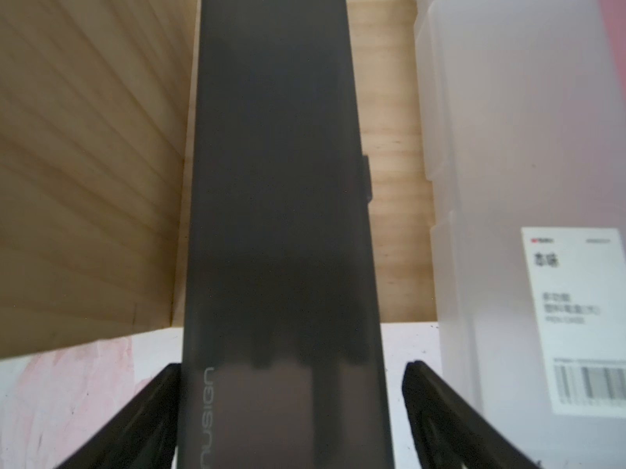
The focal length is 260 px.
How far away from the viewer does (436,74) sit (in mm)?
117

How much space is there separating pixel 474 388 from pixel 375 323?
0.124 feet

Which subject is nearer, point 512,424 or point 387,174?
point 512,424

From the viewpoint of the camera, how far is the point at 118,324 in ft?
0.26

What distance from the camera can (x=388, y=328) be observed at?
7.02 inches

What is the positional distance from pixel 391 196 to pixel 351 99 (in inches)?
1.74

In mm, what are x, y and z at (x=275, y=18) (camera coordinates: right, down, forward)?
(-17, -90, 114)

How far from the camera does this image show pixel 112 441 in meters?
0.06

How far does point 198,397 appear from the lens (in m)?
0.08

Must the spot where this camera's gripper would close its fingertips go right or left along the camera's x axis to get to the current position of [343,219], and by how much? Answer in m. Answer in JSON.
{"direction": "right", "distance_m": 0.017}

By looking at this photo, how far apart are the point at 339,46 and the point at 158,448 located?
0.15 meters

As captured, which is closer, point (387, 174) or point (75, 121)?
point (75, 121)

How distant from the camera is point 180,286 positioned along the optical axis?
0.378 ft

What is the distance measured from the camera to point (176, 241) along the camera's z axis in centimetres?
11.8

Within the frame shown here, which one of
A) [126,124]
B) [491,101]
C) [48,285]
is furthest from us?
[491,101]

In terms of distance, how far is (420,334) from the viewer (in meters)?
0.18

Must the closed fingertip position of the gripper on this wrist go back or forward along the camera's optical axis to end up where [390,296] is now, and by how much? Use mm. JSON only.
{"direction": "forward", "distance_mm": 20}

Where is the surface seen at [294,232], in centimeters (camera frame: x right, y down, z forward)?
(-0.7, -0.1, 9.6)

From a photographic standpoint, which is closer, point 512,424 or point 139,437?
point 139,437

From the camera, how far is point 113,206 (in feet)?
0.26

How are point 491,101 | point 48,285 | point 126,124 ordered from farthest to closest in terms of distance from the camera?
point 491,101 → point 126,124 → point 48,285

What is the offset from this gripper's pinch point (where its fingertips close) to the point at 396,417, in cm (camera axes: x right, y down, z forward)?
(5.7, 5.6, 7.1)

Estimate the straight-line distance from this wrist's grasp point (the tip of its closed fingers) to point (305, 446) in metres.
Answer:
0.02

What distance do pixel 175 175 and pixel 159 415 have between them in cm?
9.0

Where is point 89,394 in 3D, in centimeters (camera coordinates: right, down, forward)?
(-14.6, 9.7, 16.4)

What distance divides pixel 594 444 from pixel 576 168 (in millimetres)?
85

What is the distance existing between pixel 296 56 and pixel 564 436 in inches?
6.12
